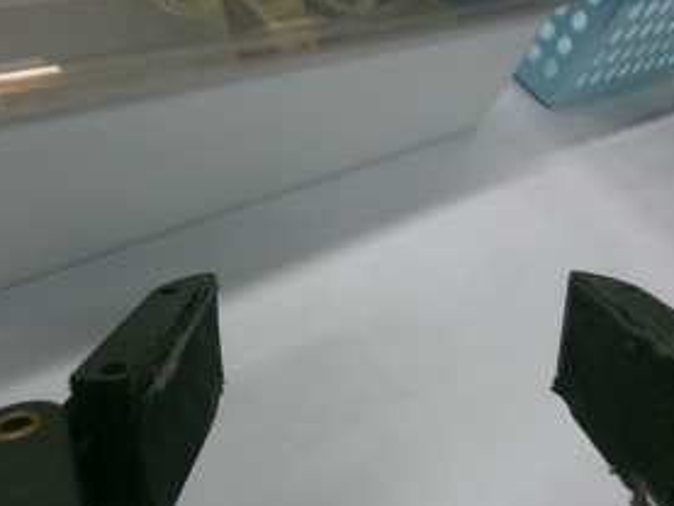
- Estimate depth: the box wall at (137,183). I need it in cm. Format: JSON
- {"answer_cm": 17.7}
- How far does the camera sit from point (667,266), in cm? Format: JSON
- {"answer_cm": 27.0}
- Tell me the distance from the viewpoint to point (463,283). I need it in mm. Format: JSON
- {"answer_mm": 231}
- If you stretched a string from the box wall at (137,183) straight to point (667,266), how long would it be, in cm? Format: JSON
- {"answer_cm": 25.8}
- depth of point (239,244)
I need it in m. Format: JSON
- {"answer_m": 0.215}
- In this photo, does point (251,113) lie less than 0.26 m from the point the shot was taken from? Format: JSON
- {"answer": true}
